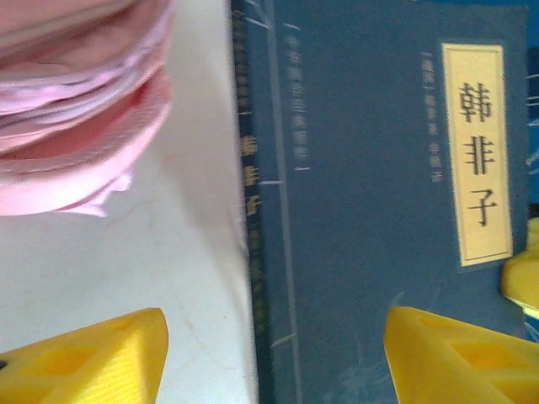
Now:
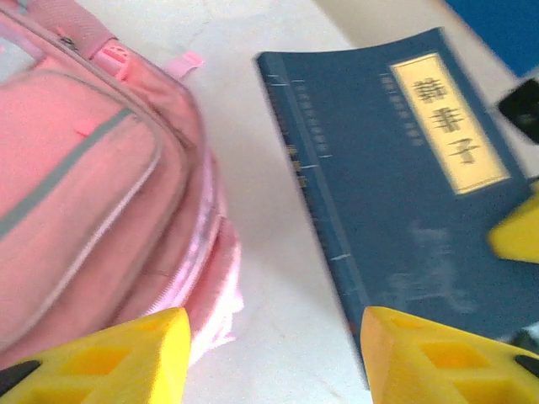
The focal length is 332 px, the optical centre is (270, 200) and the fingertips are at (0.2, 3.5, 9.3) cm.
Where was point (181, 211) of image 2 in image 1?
[116, 26]
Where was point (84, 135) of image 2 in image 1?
out of view
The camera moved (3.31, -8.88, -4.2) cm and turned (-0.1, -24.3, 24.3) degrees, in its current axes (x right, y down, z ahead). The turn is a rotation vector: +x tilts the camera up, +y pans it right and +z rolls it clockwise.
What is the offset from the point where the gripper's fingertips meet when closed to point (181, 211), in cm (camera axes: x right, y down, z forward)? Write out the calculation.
In image 1: (116, 26)
Lens distortion: small
Corrected for the turn = (116, 26) rotated by (0.1, 24.3, -24.3) degrees = (214, 89)
Disparity in y = 89 − 211 = -122 px
Pixels from centre = 89 − 200 = -111 px
Depth = (focal length × move down − pixels from centre × move ahead) / disparity = (332 × (-8.88) − (-111) × (-4.2)) / (-122) = (-2948.16 − 466.2) / (-122) = -3414.36 / (-122) = 28.0 cm
Right of the camera = (x − centre x) × depth / focal length = (181 − 270) × 28.0 / 332 = -7.5 cm
Down from the camera = (y − centre y) × depth / focal length = (211 − 200) × 28.0 / 332 = 0.9 cm
Offset = (right, down, depth) − fingertips = (-7.5, 0.9, 28.0) − (0.2, 3.5, 9.3) = (-7.7, -2.6, 18.7) cm
If I closed now, would that point be between the fingertips? no
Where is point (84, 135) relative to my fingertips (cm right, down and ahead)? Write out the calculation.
In image 1: out of view, so can't triangulate
Depth ≈ 27.5 cm
Right of the camera = (x − centre x) × depth / focal length = (84 − 270) × 27.5 / 332 = -15.4 cm
Down from the camera = (y − centre y) × depth / focal length = (135 − 200) × 27.5 / 332 = -5.4 cm
Offset = (right, down, depth) − fingertips = (-15.4, -5.4, 27.5) − (0.2, 3.5, 9.3) = (-15.6, -8.9, 18.2) cm
If I closed now, would that point be between the fingertips? no
